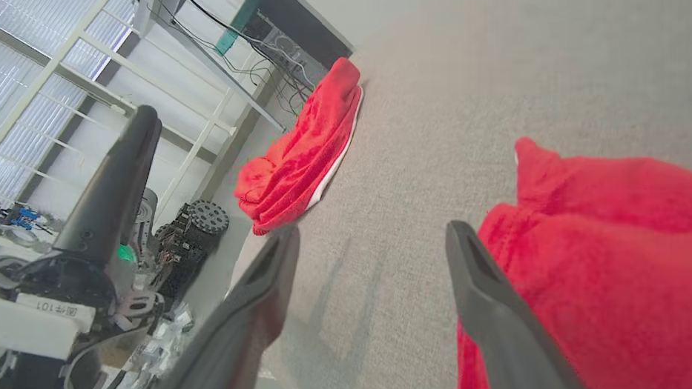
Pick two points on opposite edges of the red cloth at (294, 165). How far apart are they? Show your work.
True size ≈ 19.8 cm
Endpoints: (250, 216), (361, 90)
Size in the image = √((361 − 250)² + (216 − 90)²) = 168 px
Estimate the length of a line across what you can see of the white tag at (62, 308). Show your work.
True size ≈ 2.6 cm
Endpoints: (32, 295), (92, 321)
Size in the image = √((92 − 32)² + (321 − 295)²) = 65 px
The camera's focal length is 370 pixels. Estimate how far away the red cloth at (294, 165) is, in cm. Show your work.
Depth = focal length × true size / size in the image = 370 × 19.8 / 168 = 43.6 cm
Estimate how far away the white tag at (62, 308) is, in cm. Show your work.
Depth = focal length × true size / size in the image = 370 × 2.6 / 65 = 14.8 cm
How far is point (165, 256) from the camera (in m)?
1.801
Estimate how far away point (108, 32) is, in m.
2.164
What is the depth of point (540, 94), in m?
0.220
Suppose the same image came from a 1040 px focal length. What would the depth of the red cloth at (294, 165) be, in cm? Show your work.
Depth = focal length × true size / size in the image = 1040 × 19.8 / 168 = 122.6 cm
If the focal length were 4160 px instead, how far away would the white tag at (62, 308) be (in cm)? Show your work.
Depth = focal length × true size / size in the image = 4160 × 2.6 / 65 = 166.4 cm
